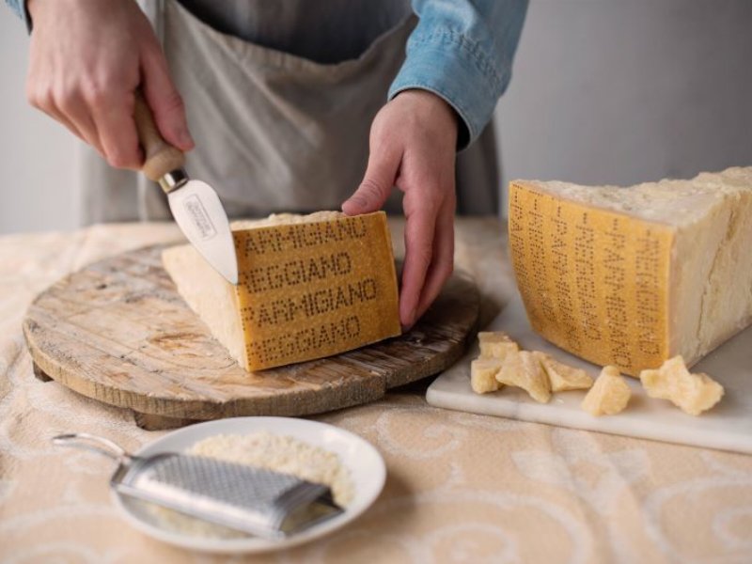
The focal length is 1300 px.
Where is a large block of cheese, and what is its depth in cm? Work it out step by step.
Pixel: (295, 287)
Edge pixels: (184, 298), (395, 277)
Apparent span = √((395 - 184)² + (298 - 277)²) = 212 px
True span ≈ 18.7 cm
Depth = focal length · true span / apparent span = 1300 · 18.7 / 212 = 114.7 cm
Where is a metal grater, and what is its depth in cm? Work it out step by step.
Pixel: (216, 490)
Edge pixels: (53, 439), (340, 512)
Apparent span = √((340 - 53)² + (512 - 439)²) = 296 px
True span ≈ 20.9 cm
Depth = focal length · true span / apparent span = 1300 · 20.9 / 296 = 91.8 cm
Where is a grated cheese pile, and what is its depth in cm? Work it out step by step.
Pixel: (259, 458)
Edge pixels: (139, 505), (335, 454)
Apparent span = √((335 - 139)² + (505 - 454)²) = 203 px
True span ≈ 15.2 cm
Depth = focal length · true span / apparent span = 1300 · 15.2 / 203 = 97.3 cm
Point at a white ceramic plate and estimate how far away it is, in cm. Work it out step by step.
Pixel: (297, 429)
Edge pixels: (117, 504), (382, 461)
Apparent span = √((382 - 117)² + (504 - 461)²) = 268 px
True span ≈ 20.4 cm
Depth = focal length · true span / apparent span = 1300 · 20.4 / 268 = 99.0 cm
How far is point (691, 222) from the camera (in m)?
1.069
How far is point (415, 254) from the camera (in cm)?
120.3
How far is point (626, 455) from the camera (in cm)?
103.0
